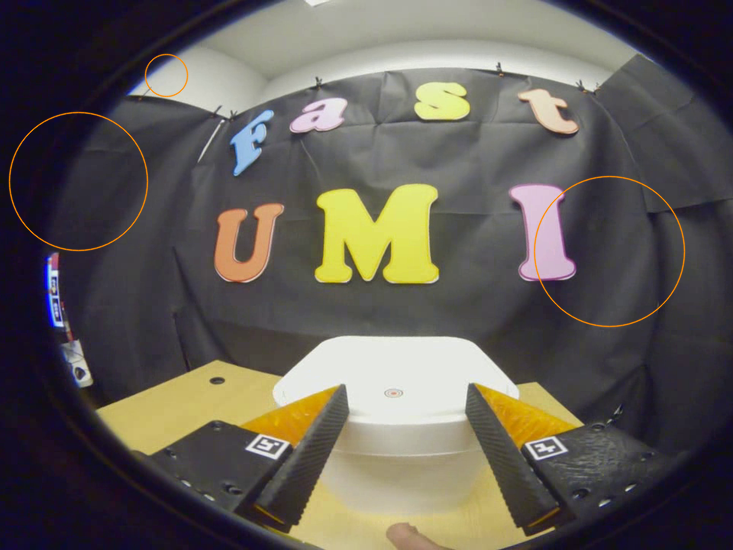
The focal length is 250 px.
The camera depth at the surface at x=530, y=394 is 491 millimetres.
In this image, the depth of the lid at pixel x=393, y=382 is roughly 187 millimetres.
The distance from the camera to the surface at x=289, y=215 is 739 millimetres.
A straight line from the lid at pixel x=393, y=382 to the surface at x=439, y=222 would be 526 millimetres long.
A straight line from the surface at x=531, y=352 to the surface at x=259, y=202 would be 1024 millimetres long.
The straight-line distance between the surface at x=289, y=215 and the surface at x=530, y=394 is 952 millimetres.
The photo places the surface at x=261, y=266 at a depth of 749 millimetres.
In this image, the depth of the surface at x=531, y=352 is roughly 530 millimetres.
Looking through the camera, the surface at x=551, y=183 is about 492 millimetres away.
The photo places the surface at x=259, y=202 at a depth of 771 millimetres.
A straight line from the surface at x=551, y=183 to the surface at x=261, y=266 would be 927 millimetres long.
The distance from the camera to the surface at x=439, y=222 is 611 millimetres.
